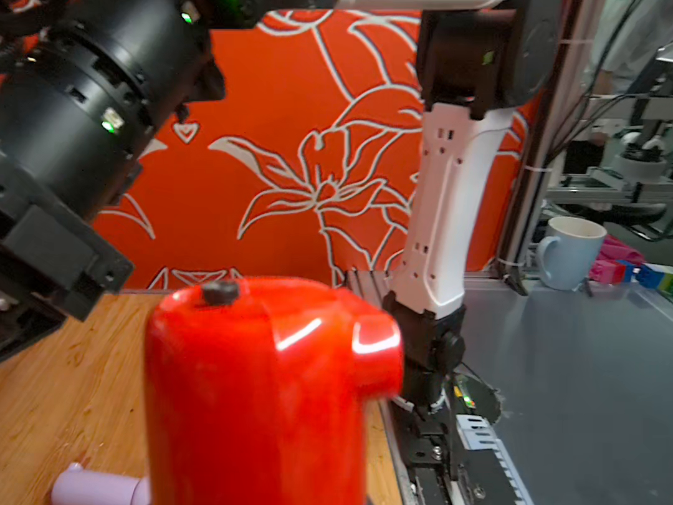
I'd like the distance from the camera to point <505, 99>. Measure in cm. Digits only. 36.9
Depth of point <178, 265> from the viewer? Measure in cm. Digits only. 79.7
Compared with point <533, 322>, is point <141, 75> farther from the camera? no
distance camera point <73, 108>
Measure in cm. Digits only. 14.0
